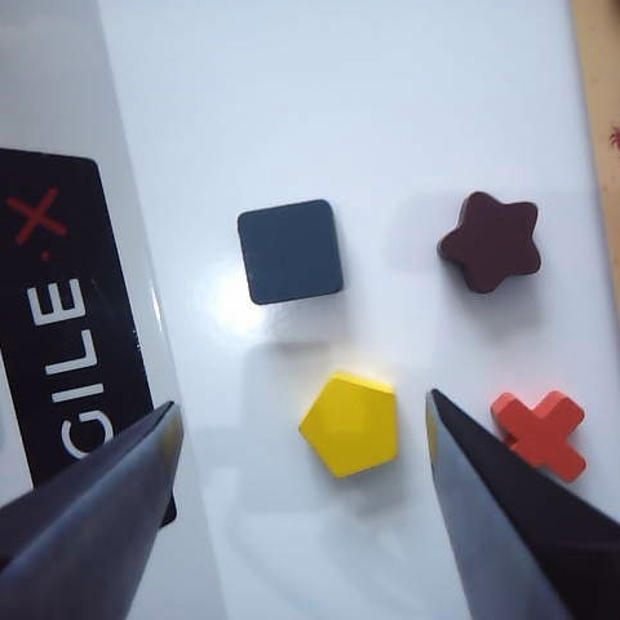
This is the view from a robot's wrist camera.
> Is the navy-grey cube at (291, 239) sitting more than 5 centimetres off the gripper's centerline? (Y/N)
N
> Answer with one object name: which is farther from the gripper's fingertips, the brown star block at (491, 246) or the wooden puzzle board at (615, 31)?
the wooden puzzle board
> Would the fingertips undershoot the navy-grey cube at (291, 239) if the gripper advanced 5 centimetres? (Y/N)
Y
